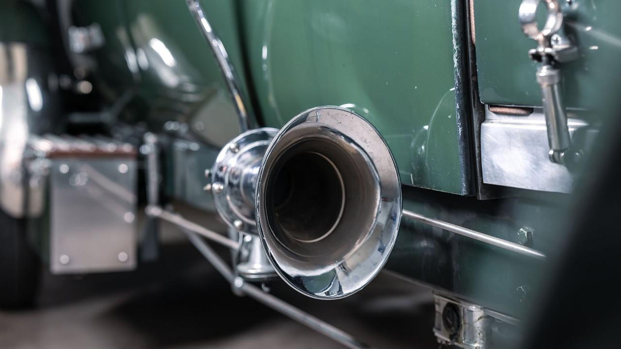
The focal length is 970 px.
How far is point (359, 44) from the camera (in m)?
0.908
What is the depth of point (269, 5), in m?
1.047
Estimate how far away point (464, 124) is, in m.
0.805
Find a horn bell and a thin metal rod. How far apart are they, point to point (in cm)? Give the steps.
Horn bell: pixel (328, 202), depth ≈ 95.9 cm
Thin metal rod: pixel (476, 234), depth ≈ 81.4 cm
Gap across the image ≈ 12.4 cm
Depth gap = 95.9 - 81.4 = 14.5 cm
Total distance = √(gap across the image² + depth gap²) = √(12.4² + 14.5²) = 19.1 cm
